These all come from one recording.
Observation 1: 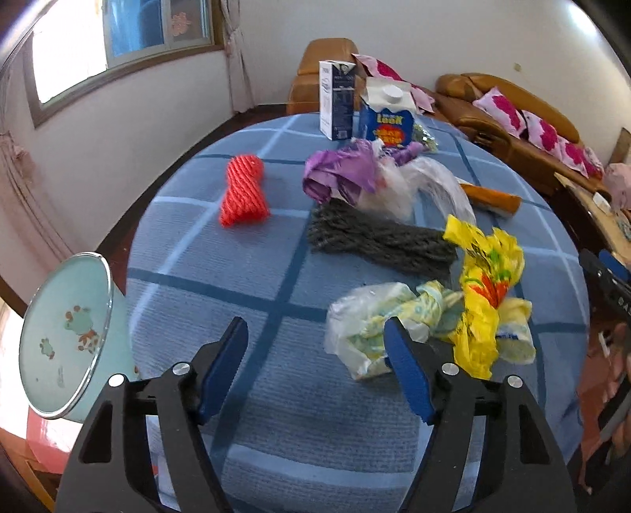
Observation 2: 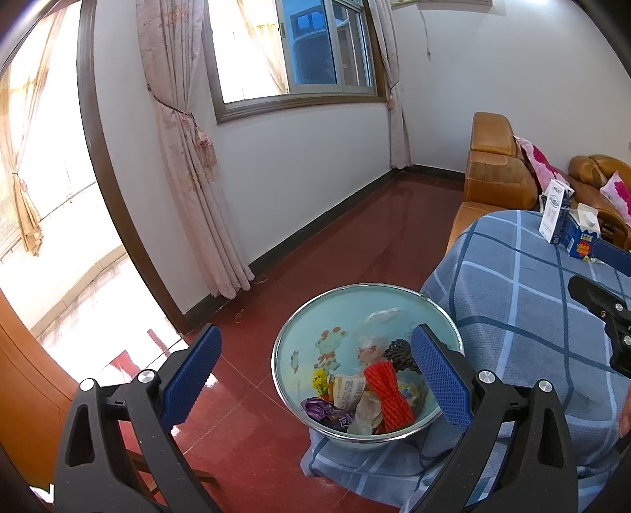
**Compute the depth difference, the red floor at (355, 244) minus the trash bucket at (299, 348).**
123.2cm

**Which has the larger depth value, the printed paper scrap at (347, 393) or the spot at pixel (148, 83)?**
The spot at pixel (148, 83)

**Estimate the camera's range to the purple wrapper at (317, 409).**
25.3cm

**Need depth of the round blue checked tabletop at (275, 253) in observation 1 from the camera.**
20.0cm

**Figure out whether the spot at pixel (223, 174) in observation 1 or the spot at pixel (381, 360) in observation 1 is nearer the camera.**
The spot at pixel (381, 360) in observation 1

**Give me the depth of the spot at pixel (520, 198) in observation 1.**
19.5cm

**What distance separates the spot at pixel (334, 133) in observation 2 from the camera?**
156.7cm

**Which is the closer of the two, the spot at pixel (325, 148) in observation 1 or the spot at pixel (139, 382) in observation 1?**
The spot at pixel (139, 382) in observation 1

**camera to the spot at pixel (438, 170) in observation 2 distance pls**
232.6cm

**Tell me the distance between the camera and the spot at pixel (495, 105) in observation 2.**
154.4cm

